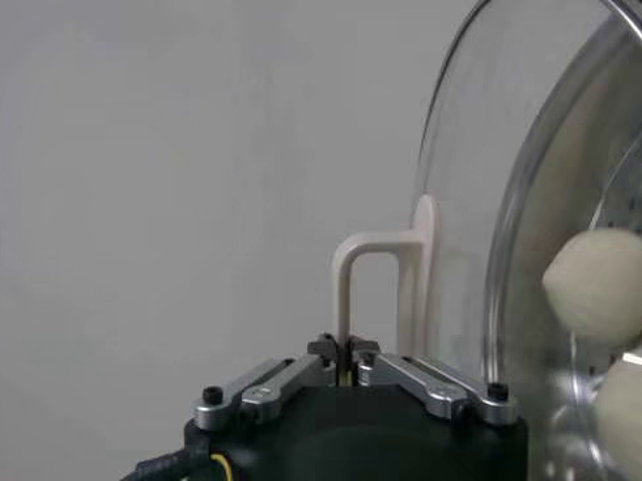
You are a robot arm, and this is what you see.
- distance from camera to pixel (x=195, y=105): 54.1 cm.
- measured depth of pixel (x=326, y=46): 52.1 cm.
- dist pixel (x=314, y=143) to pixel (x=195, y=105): 15.8 cm.
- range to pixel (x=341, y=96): 52.6 cm.
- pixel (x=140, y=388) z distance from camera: 57.3 cm.
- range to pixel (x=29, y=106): 57.2 cm.
